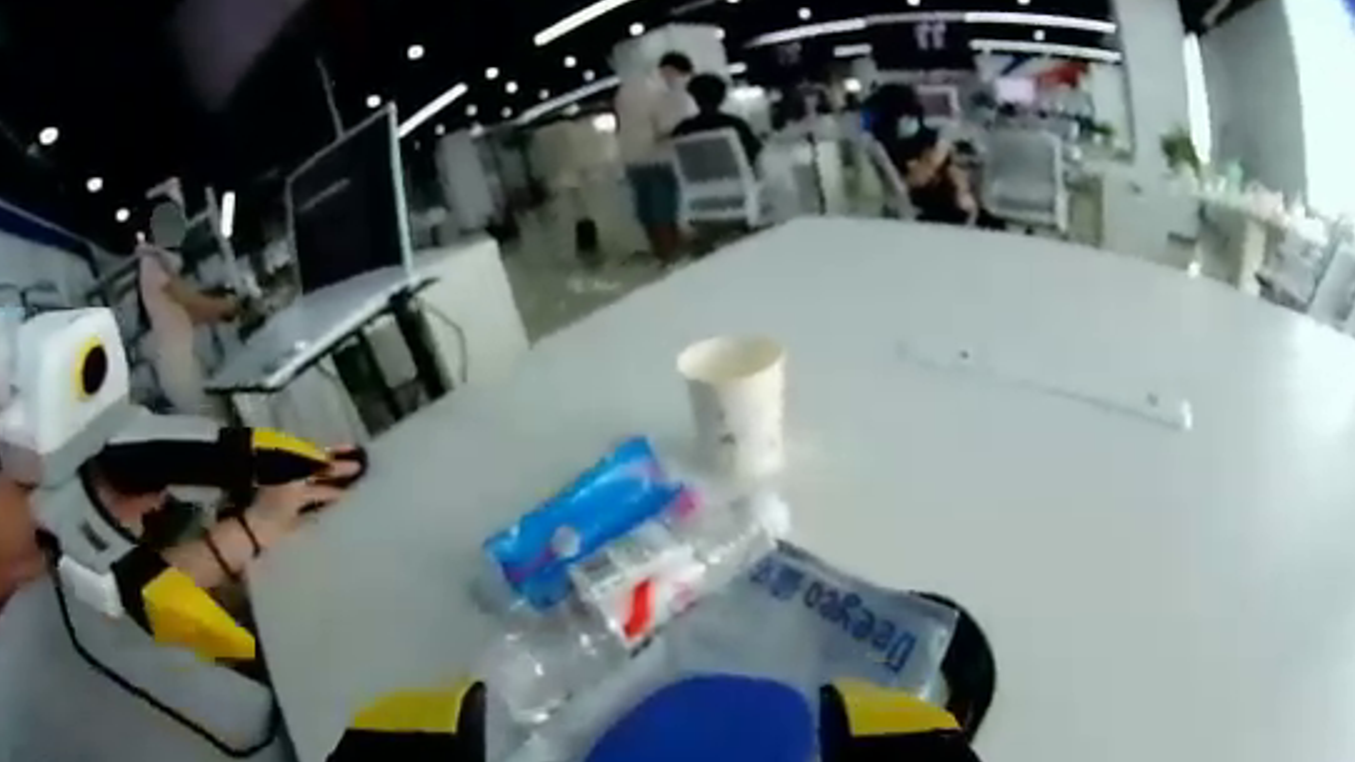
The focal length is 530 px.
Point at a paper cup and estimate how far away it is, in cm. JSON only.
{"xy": [738, 448], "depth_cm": 34.8}
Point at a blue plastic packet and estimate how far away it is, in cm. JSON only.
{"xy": [626, 490], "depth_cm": 33.3}
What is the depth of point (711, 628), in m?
0.228
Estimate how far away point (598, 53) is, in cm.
368.4
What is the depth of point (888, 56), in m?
2.190
